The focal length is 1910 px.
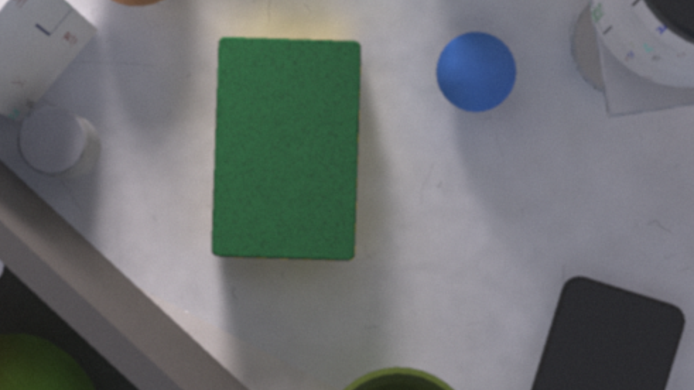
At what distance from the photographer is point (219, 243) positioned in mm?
993

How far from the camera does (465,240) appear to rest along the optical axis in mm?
1033

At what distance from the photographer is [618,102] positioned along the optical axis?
0.83 meters

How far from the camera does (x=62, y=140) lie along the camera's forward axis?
3.221ft

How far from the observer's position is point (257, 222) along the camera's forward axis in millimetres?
993
